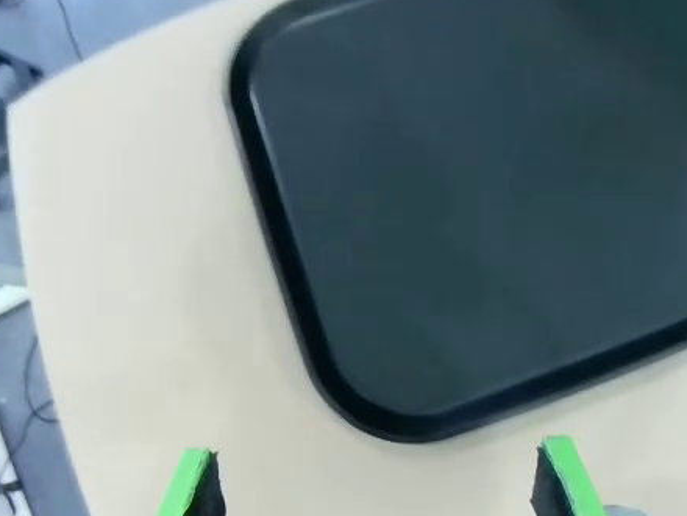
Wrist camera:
Depth reading at the spot at pixel (319,293)? [centimeters]

30.1 cm

Depth reading at the spot at pixel (389,163)? [centimeters]

30.8 cm

Depth reading at the spot at pixel (2,17)? [centimeters]

143.4 cm

Depth reading at the spot at pixel (185,191)? [centimeters]

32.2 cm

Depth reading at the spot at pixel (242,260)? [centimeters]

31.2 cm

